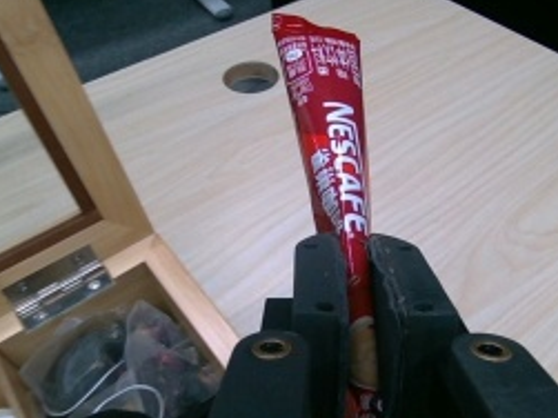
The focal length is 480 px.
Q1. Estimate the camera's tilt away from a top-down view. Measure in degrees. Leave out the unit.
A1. 43

